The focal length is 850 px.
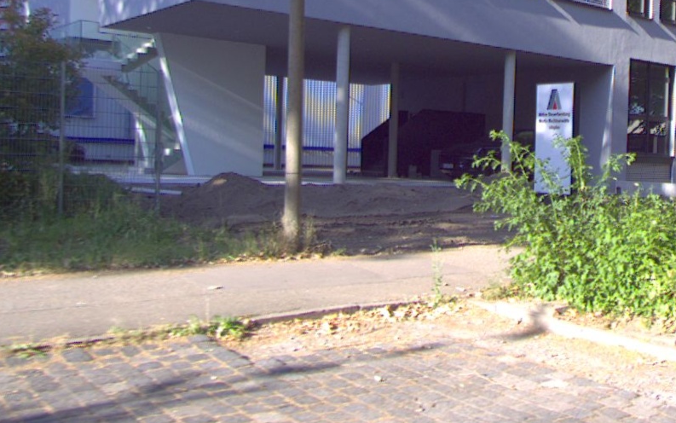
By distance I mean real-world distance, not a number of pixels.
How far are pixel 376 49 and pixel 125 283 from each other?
62.9 ft

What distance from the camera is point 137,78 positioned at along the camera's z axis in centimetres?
2663

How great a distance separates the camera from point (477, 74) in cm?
3120

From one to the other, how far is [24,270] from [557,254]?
4.97m

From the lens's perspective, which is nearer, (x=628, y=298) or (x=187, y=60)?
(x=628, y=298)

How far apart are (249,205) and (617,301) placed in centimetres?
823

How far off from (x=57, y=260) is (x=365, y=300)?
3220 mm

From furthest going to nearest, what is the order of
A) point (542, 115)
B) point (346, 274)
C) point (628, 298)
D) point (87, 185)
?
point (542, 115)
point (87, 185)
point (346, 274)
point (628, 298)

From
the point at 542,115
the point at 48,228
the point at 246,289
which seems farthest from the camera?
the point at 542,115

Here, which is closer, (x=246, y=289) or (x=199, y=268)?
(x=246, y=289)

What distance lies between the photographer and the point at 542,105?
1915cm

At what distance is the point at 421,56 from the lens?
2749 centimetres

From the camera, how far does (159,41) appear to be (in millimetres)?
23811

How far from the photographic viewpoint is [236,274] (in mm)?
8494

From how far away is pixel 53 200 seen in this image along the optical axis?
12.0 metres

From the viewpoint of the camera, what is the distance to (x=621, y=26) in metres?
25.8

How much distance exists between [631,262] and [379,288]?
7.78 feet

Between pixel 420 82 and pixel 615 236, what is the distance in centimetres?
2740

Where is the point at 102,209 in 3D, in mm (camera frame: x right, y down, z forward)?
(-2774, -32, 10657)

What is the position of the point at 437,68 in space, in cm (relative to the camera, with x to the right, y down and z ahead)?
(375, -510, 3102)

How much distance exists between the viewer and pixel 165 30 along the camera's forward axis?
23764mm

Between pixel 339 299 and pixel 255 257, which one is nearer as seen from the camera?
pixel 339 299

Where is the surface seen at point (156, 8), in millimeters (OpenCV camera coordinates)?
(-4138, -4546, 20253)
